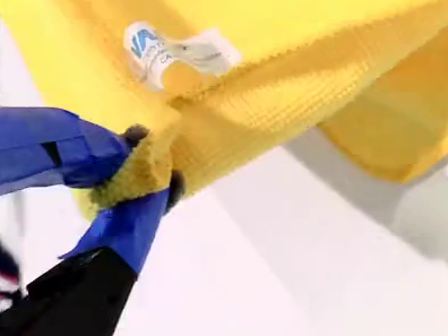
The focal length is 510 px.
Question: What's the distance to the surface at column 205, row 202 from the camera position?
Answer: 12.5 in

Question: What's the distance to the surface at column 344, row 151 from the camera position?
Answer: 8.9 in

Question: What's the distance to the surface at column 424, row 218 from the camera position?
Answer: 7.9 in

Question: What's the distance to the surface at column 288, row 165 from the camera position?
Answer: 10.2 in

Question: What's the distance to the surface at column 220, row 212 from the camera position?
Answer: 12.1 in

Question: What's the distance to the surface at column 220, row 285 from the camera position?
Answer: 12.3 in

